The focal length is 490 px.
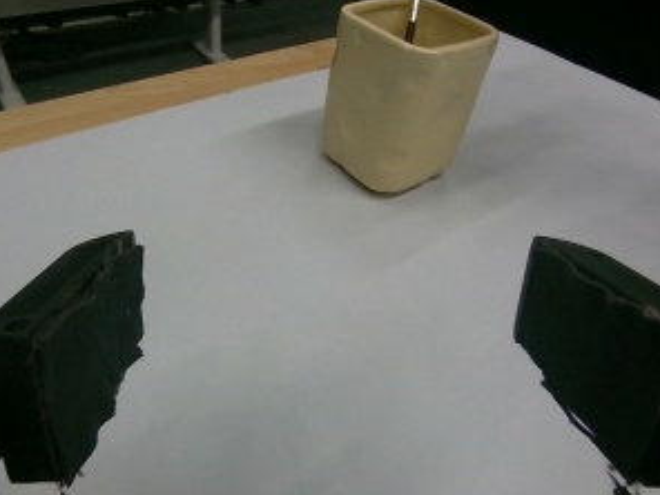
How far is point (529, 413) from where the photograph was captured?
0.251 metres

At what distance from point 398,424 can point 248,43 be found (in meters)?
2.048

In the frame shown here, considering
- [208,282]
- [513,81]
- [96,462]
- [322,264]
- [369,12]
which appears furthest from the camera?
[513,81]

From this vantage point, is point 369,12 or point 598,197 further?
point 598,197

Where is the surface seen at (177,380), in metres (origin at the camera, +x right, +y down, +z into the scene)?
(-0.075, 0.065, 0.231)

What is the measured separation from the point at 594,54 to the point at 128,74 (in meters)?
1.496

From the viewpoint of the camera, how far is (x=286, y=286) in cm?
28.5

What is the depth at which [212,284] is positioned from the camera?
0.277 m

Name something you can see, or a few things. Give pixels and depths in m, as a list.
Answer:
- thin dark stick [415,5]: 0.347 m
- cream square cup [404,88]: 0.296 m

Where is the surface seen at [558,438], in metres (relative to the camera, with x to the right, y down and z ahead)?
(0.109, 0.092, 0.244)

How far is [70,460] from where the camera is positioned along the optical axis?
0.215 ft

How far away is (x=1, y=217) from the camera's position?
287 millimetres

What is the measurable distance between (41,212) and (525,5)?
83.7cm

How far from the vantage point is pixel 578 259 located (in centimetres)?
8.9

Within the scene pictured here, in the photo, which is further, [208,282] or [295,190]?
[295,190]

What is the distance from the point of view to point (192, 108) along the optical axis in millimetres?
412

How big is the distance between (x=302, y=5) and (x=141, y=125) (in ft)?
7.587

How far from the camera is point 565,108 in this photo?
1.668 feet
